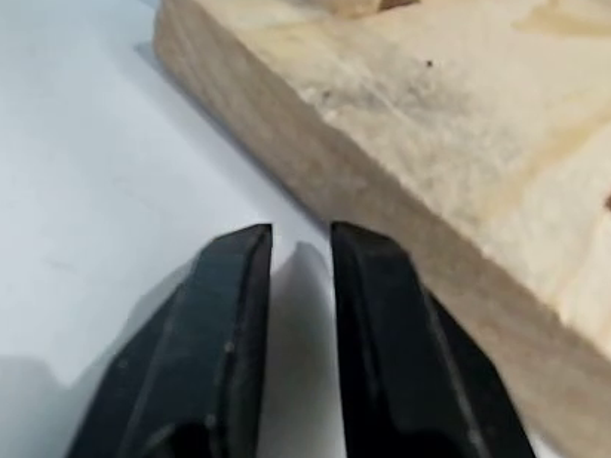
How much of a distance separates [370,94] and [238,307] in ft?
0.208

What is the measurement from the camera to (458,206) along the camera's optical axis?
0.299 feet

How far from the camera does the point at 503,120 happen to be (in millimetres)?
112

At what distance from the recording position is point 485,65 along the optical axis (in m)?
0.126

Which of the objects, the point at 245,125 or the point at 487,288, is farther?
the point at 245,125

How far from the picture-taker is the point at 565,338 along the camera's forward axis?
3.24 inches

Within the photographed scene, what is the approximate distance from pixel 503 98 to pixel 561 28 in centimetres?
6.1

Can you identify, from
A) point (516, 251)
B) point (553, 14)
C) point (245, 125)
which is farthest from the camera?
point (553, 14)

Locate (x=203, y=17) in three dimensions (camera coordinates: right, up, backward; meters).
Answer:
(-0.026, 0.054, -0.113)

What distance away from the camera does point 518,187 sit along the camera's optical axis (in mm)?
99

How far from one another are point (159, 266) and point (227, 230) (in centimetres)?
1.8

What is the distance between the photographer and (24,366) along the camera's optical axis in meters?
0.076

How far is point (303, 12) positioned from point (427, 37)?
3.6 cm

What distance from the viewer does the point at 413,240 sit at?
3.74 inches

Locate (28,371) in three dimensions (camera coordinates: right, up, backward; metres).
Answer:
(-0.048, -0.024, -0.076)

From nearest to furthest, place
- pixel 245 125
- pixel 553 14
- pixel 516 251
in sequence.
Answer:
pixel 516 251 → pixel 245 125 → pixel 553 14

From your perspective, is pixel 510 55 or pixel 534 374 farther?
pixel 510 55

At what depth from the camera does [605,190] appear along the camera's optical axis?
107 millimetres

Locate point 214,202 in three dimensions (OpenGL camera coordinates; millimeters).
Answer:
(-22, 6, -105)

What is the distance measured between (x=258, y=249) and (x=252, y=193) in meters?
0.031

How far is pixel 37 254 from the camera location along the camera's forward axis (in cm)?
8.8

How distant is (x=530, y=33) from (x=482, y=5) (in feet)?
0.057
